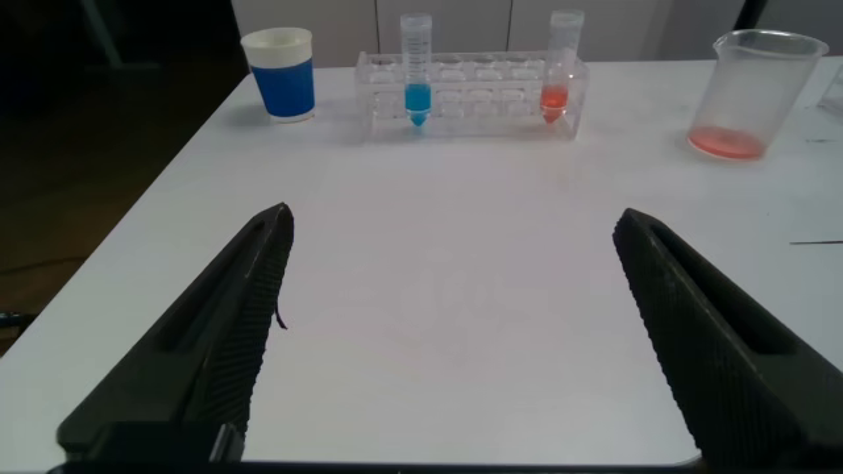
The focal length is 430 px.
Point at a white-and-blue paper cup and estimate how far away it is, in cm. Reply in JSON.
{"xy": [277, 71], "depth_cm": 46.8}
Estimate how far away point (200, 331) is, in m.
0.078
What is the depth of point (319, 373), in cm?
25.5
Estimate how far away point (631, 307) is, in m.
0.287
